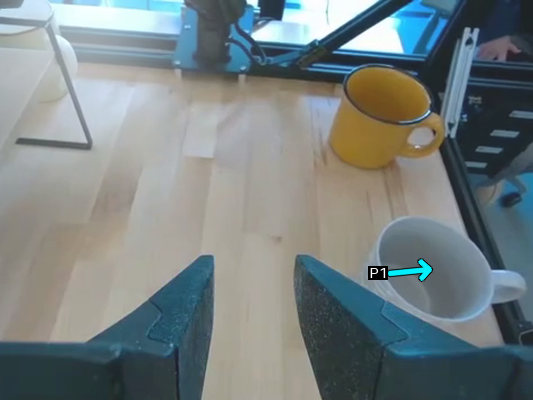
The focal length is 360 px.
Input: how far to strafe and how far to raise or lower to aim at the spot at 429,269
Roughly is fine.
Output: 212 mm to the right and 139 mm down
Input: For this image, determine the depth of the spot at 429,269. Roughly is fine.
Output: 382 mm
